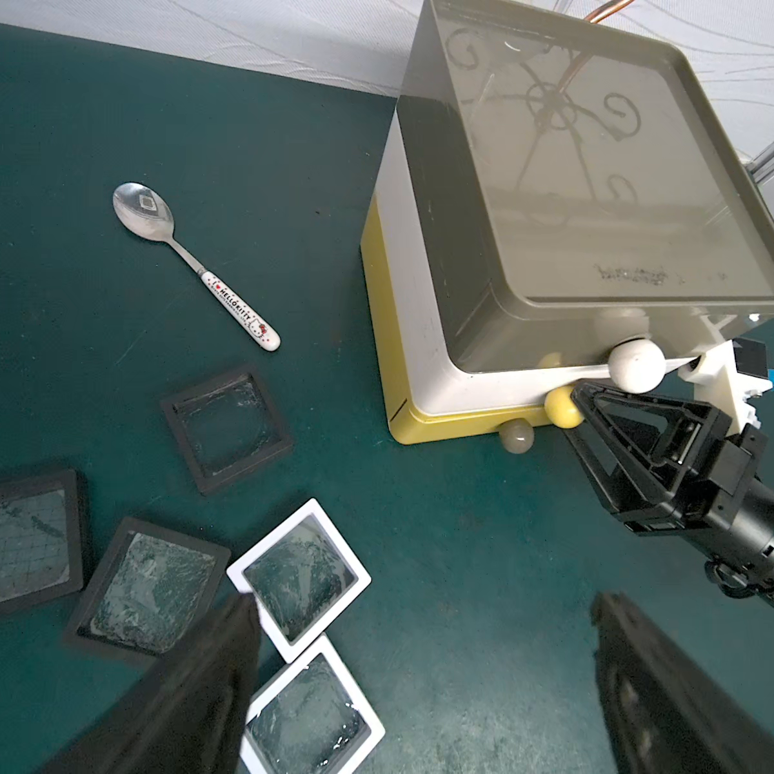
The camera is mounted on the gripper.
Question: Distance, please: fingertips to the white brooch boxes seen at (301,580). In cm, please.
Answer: 24.0

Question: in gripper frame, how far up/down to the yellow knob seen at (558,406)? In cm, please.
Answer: 6.1 down

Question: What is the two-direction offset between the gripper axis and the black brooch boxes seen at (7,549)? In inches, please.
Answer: 10.0 to the left and 4.6 down

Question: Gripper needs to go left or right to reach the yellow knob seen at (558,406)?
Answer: right

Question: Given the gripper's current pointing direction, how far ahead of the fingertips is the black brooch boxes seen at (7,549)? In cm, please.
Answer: 12.6

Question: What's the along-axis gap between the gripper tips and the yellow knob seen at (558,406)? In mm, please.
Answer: 191

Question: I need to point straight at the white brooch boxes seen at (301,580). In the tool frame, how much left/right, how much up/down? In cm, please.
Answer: 8.8 to the left and 16.7 down

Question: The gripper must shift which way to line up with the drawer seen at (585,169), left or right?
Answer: right

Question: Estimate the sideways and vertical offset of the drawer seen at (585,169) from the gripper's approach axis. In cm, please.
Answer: 8.3 to the right and 7.6 up

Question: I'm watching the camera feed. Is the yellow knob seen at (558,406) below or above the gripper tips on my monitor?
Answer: above

